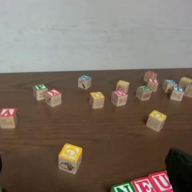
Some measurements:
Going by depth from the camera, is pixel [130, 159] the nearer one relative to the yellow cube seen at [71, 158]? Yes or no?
no
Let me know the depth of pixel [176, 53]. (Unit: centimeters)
73.0cm
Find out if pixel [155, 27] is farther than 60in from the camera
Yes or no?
no
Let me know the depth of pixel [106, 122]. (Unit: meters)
0.393m
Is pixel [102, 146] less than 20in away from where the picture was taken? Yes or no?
yes
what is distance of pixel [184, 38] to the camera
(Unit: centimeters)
70.3cm
